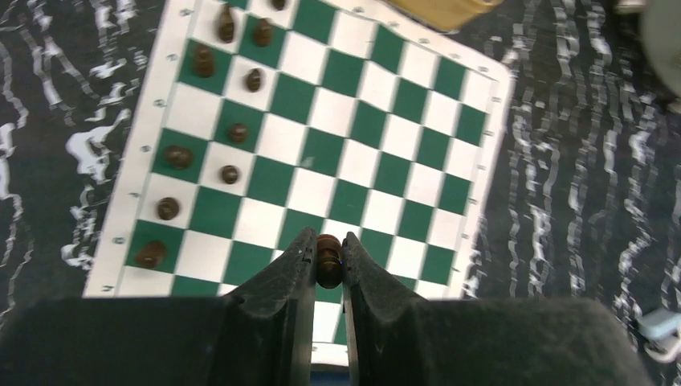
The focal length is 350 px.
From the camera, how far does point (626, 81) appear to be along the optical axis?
0.432 metres

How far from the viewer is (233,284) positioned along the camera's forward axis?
0.291 metres

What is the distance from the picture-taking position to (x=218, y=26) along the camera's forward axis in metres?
0.269

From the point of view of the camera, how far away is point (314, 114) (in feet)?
1.004

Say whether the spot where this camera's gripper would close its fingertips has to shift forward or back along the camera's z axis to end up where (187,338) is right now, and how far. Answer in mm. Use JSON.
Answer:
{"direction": "back", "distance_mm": 118}

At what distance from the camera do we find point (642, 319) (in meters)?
0.453

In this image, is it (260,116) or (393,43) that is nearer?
(260,116)

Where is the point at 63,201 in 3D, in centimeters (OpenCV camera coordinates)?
(-19.9, 0.4, 25.1)

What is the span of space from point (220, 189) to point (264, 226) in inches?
1.88

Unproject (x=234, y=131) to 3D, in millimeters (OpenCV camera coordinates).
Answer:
(-79, -51, 272)

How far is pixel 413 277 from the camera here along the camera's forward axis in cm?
34.5

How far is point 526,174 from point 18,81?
464 millimetres

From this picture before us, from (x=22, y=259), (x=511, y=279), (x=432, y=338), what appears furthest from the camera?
(x=511, y=279)

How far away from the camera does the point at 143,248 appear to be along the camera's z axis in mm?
265

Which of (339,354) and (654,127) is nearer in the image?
(339,354)

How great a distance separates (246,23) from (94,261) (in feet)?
0.727

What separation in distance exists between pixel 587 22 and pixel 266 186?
0.425 meters

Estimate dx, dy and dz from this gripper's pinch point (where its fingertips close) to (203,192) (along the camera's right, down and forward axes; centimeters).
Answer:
(-10.3, -2.1, 13.1)

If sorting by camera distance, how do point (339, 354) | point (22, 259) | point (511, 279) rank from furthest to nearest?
point (511, 279)
point (339, 354)
point (22, 259)

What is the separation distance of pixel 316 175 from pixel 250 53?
116 millimetres

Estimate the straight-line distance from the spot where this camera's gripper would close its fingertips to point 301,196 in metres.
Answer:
0.159

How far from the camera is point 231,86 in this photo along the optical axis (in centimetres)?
28.3

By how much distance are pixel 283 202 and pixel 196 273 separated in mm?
91

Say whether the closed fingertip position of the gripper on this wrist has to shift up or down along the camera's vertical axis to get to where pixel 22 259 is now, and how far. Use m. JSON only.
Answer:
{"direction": "down", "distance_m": 0.027}

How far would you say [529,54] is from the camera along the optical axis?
382 mm

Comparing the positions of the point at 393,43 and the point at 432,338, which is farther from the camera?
the point at 393,43

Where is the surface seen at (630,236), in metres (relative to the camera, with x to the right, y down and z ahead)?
(0.385, 0.053, 0.446)
